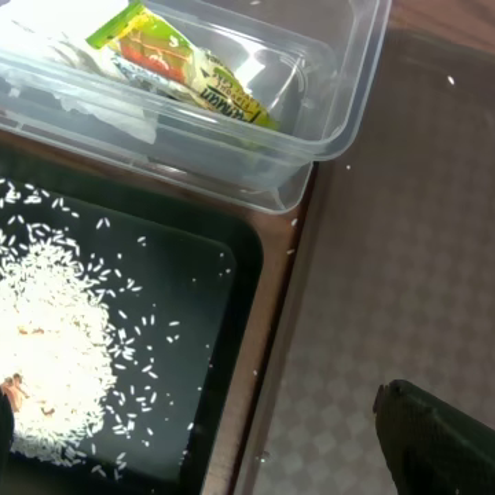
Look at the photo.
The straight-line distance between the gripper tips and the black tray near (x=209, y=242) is 218 millimeters.
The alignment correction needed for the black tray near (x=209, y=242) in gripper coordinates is 13 millimeters right and 61 millimeters down.
